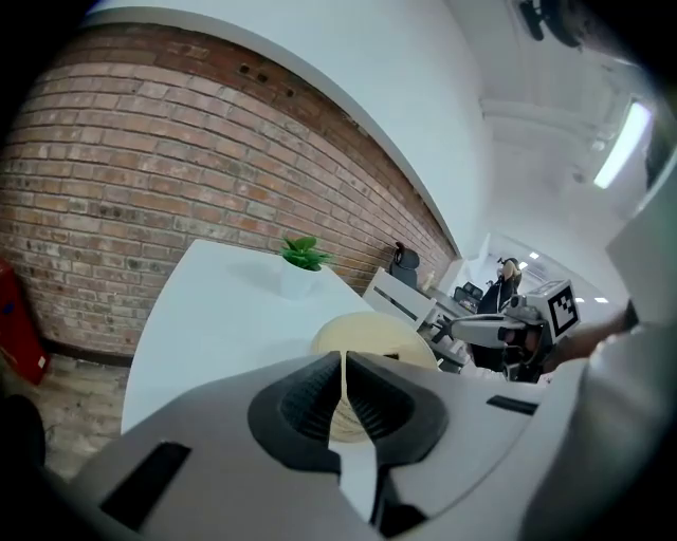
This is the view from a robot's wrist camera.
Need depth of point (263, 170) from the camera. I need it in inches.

20

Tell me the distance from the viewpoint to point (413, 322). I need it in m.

0.74

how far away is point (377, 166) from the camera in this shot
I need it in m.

0.77

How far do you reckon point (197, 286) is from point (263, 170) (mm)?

474

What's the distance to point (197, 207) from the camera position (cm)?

43

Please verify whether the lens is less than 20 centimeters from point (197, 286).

No

